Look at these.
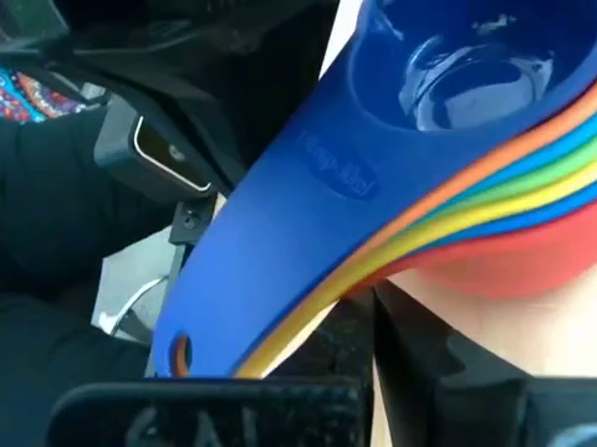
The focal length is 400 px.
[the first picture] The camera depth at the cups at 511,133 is 0.073 meters.
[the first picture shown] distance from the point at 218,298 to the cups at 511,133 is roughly 0.074 meters
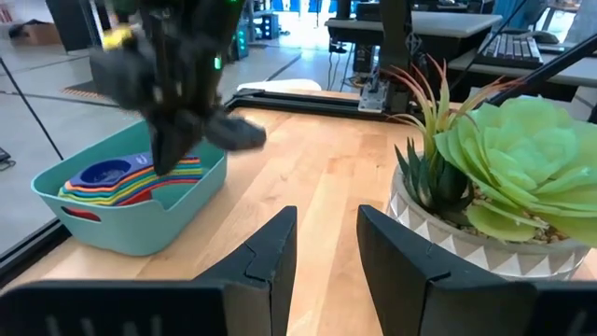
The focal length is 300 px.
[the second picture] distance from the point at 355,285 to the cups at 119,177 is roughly 0.265 meters
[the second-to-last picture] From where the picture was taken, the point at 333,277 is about 0.086 meters away.
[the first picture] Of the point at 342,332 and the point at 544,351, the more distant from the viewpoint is the point at 544,351.
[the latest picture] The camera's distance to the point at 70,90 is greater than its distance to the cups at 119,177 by 3.066 meters.
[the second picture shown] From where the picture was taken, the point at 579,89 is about 0.703 meters away.
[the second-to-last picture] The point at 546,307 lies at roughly 0.119 meters from the camera.
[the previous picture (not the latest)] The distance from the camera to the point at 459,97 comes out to 0.092 meters.
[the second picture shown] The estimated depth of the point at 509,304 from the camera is 0.039 meters.
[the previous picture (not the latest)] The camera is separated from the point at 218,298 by 0.098 meters.
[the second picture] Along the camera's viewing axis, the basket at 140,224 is 0.287 meters out.
